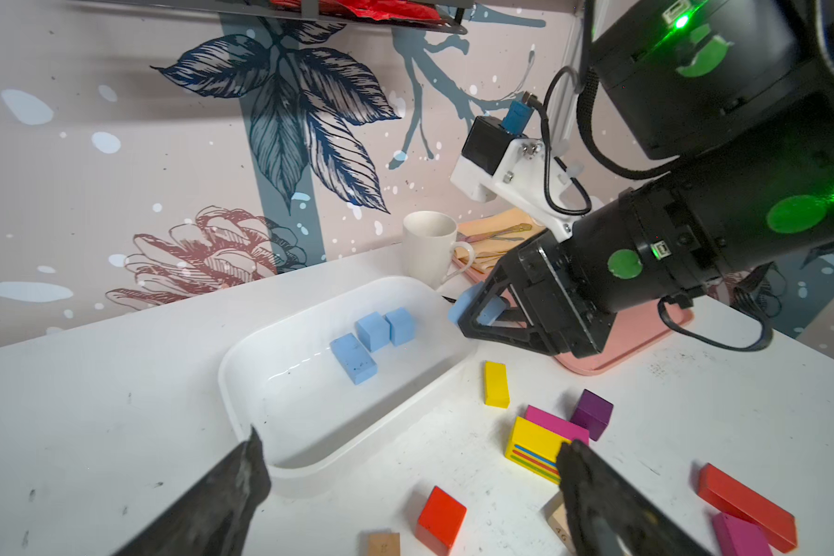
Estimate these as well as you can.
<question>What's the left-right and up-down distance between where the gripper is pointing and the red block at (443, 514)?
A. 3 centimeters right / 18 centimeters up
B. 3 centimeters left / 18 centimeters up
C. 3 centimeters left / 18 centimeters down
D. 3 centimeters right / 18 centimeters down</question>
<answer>D</answer>
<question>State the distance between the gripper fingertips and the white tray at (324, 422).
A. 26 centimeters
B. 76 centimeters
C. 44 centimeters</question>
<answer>A</answer>
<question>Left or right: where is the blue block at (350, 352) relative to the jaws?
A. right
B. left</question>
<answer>B</answer>
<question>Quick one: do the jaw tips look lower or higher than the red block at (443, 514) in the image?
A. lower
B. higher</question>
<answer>B</answer>
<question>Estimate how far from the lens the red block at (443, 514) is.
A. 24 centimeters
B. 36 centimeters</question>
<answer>A</answer>
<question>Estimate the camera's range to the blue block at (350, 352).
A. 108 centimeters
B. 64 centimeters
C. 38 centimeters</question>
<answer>C</answer>
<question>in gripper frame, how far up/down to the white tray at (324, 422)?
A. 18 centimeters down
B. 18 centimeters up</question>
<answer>A</answer>
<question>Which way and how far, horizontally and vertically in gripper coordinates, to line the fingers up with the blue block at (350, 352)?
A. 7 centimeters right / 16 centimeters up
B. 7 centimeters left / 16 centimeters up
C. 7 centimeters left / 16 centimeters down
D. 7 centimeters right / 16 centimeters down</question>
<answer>C</answer>
